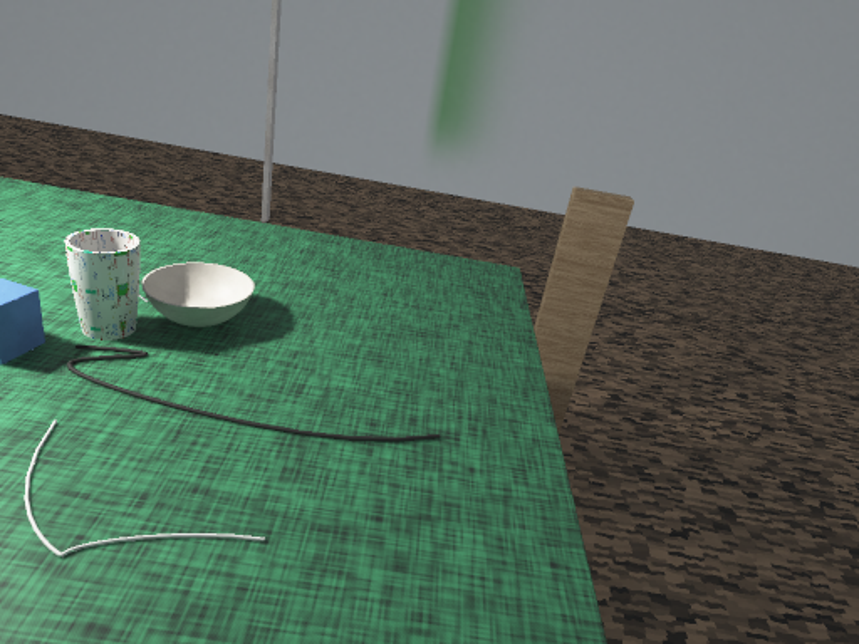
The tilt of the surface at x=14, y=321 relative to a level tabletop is 90 deg.
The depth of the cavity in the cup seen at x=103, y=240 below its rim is 0.125 m.
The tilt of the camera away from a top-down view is 63 deg.
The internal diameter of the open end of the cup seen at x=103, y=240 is 0.078 m.
